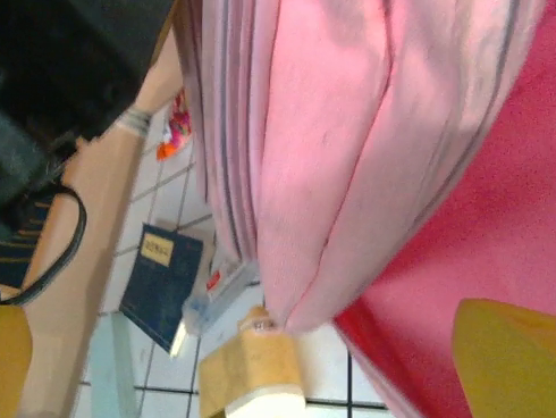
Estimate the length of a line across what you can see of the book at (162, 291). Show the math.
Actual size ≈ 12.7 cm
Opposite edges: (149, 335), (179, 234)
Size in pixels = √((179 - 149)² + (335 - 234)²) = 105 px
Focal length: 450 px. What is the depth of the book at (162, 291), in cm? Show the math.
Distance from the camera = focal length · actual size / size in pixels = 450 · 12.7 / 105 = 54.4 cm
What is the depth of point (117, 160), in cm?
93.1
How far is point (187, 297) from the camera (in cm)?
50.9
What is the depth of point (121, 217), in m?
0.819
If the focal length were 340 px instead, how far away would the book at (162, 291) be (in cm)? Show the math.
Distance from the camera = focal length · actual size / size in pixels = 340 · 12.7 / 105 = 41.1 cm
